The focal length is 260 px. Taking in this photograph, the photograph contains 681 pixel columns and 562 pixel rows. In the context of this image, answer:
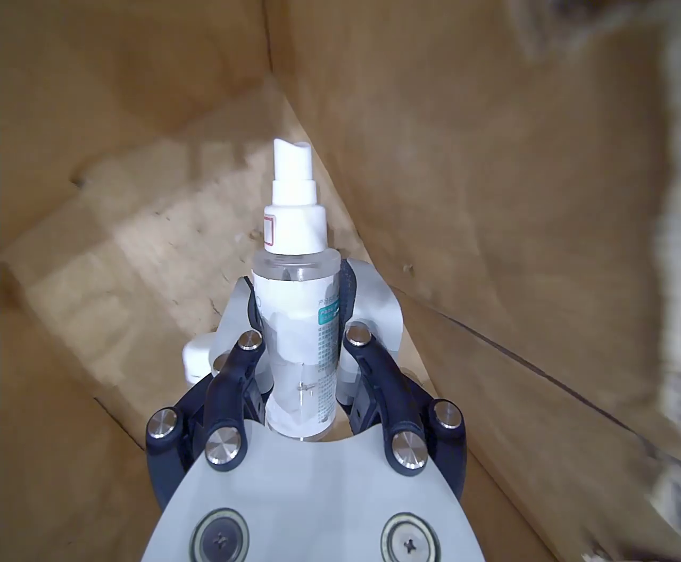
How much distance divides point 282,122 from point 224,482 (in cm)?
17.0

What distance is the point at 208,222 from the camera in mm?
161

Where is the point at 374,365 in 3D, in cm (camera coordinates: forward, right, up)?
(7.7, 1.4, -2.8)

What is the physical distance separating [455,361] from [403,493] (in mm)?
84

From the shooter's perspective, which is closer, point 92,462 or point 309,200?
point 309,200

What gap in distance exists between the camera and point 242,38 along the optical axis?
0.102m

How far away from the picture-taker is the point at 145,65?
0.295 ft

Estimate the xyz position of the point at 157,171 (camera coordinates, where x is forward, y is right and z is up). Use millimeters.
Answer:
(152, -101, 62)

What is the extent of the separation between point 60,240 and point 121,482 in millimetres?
163

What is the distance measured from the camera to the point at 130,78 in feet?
0.301

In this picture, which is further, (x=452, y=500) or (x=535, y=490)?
(x=535, y=490)

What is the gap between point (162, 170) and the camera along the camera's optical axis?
15.2cm

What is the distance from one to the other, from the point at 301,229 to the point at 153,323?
0.135 meters

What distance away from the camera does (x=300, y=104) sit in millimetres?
130

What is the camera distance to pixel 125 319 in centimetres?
16.8

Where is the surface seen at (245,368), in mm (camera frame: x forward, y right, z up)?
(78, -24, -28)

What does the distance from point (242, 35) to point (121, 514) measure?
272 mm

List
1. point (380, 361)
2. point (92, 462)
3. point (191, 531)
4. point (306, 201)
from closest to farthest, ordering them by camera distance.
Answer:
point (191, 531) → point (380, 361) → point (306, 201) → point (92, 462)

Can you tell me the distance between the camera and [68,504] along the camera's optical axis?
0.125 meters

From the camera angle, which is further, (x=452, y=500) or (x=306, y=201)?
(x=306, y=201)

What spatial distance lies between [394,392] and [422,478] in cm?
2.0

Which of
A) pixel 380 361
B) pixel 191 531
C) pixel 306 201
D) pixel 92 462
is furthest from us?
pixel 92 462

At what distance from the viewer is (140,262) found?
16.2 centimetres
